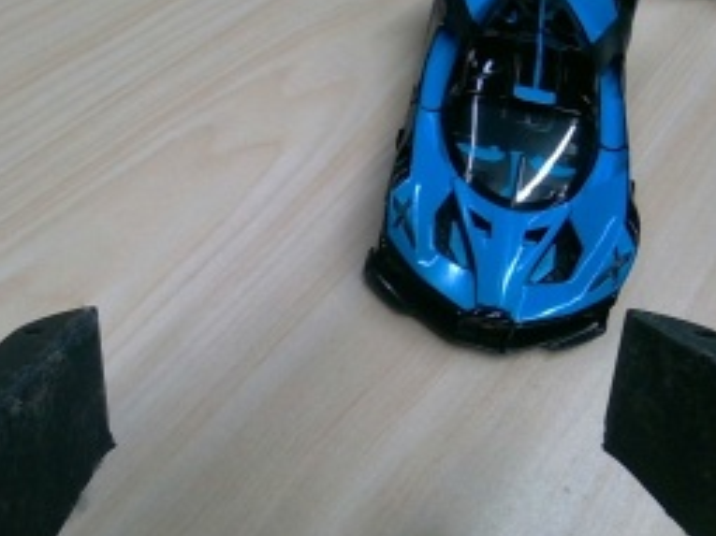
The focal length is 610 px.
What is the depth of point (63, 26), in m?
0.226
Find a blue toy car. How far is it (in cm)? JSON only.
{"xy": [498, 259], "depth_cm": 15.6}
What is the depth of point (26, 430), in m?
0.072
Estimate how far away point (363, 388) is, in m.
0.157
